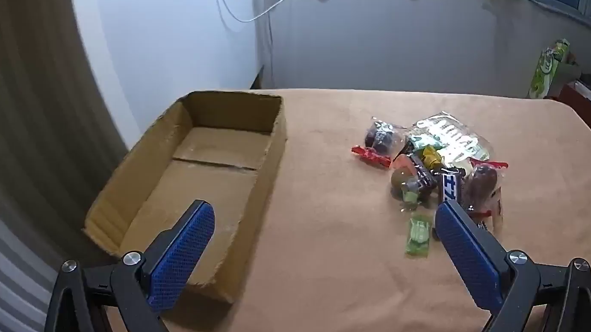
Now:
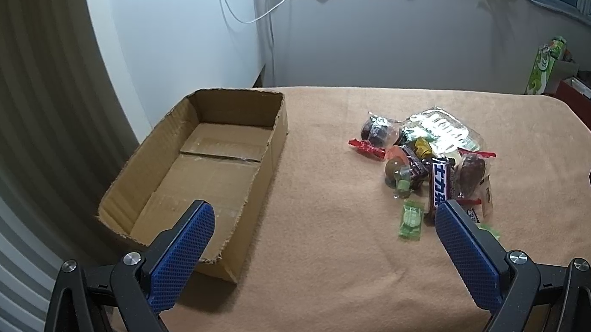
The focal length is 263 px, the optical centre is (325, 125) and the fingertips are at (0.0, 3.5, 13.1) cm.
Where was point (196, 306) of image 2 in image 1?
[190, 326]
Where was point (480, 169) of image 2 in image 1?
[492, 181]
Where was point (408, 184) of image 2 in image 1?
[416, 196]
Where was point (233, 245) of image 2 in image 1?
[228, 264]
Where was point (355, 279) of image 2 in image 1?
[359, 299]
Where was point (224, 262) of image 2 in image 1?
[217, 286]
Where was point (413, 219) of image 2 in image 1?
[421, 235]
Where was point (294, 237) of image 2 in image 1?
[294, 254]
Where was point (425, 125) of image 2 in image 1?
[433, 132]
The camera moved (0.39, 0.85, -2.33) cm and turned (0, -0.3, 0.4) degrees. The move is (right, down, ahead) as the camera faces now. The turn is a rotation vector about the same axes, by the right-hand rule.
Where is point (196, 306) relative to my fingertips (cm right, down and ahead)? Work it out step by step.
Match in image 1: (190, 326)
Lens distortion: too large to triangulate
Depth: about 18.7 cm
Right of the camera: about -12.5 cm
Down from the camera: about 17.5 cm
Offset = (right, down, depth) - fingertips = (-12.5, 17.5, 18.7) - (0.0, 3.5, 13.1) = (-12.5, 14.0, 5.6) cm
Would the fingertips close on that exact spot? no
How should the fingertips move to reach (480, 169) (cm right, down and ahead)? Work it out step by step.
Match in image 1: (492, 181)
Lens distortion: too large to triangulate
Depth: about 25.9 cm
Right of the camera: about 17.6 cm
Down from the camera: about 5.0 cm
Offset = (right, down, depth) - fingertips = (17.6, 5.0, 25.9) - (0.0, 3.5, 13.1) = (17.6, 1.5, 12.8) cm
Would the fingertips close on that exact spot? no
